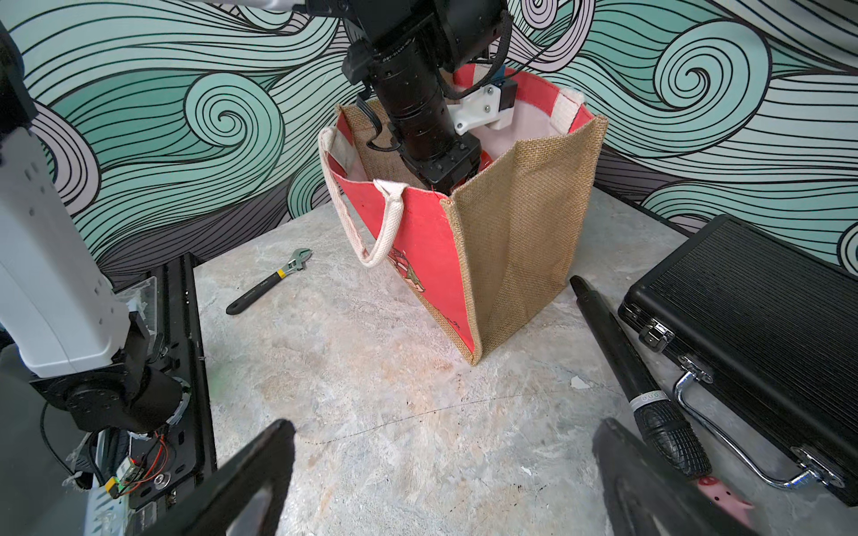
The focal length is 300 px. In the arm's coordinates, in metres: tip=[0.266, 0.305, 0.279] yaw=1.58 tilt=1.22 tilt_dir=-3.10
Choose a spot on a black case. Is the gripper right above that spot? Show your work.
Black case: pixel (755, 307)
Where the gripper would land: (461, 526)
Gap right in the picture: about 0.341 m
Gap up in the picture: about 0.172 m
Picture right, in the arm's axes = (cos(yaw), sin(yaw)) = (cos(1.58), sin(1.58)) = (-0.009, 1.000)
Picture up, in the arm's axes = (-sin(yaw), cos(yaw)) = (-1.000, -0.009)
Move = gap right * picture right + gap up * picture up = 0.341 * (-0.009, 1.000) + 0.172 * (-1.000, -0.009) = (-0.175, 0.339) m
Goal = tip + move = (0.266, 0.305) + (-0.175, 0.339) = (0.091, 0.644) m
Distance to move = sqrt((-0.175)^2 + 0.339^2) = 0.382 m
Lined up (within 0.02 m)? 0.382 >= 0.02, so no
